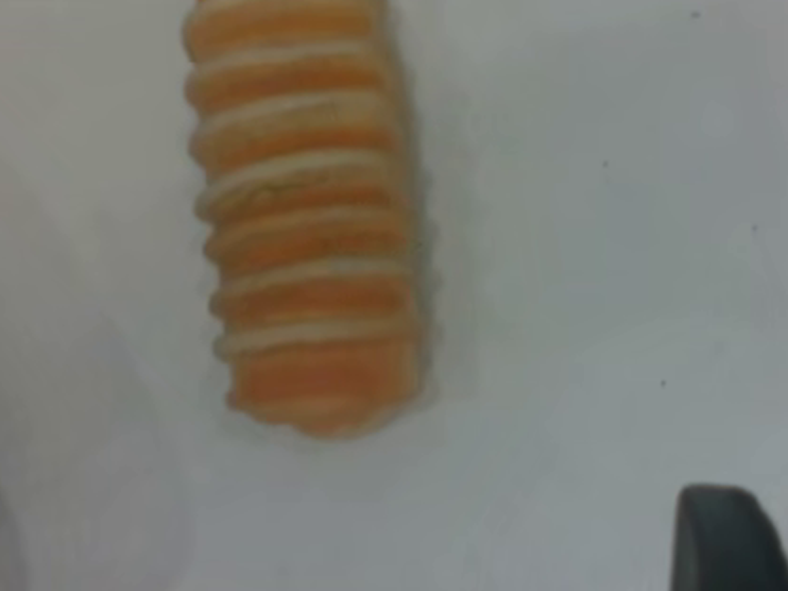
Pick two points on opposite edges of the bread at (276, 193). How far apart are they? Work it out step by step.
True size ≈ 6.0 cm
Edges: (198, 201), (407, 181)
Size in the image = √((407 − 198)² + (201 − 181)²) = 210 px
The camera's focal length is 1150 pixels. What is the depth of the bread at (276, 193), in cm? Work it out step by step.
Distance = focal length × true size / size in the image = 1150 × 6.0 / 210 = 32.9 cm
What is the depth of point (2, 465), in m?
0.368
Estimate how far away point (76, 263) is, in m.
0.376
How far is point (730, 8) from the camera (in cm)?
33.1
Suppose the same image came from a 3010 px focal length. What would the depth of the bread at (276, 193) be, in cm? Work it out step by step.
Distance = focal length × true size / size in the image = 3010 × 6.0 / 210 = 86.0 cm
